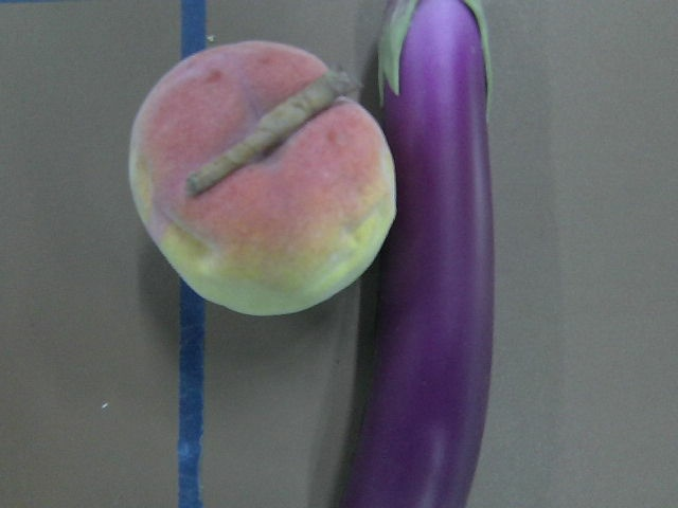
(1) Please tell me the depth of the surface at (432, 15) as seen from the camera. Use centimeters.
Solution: Around 16.4 cm.
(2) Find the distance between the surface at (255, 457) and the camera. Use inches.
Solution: Close to 7.6 in.
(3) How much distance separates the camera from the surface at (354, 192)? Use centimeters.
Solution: Maybe 13.1 cm.
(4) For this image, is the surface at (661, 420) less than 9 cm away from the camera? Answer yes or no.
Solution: No
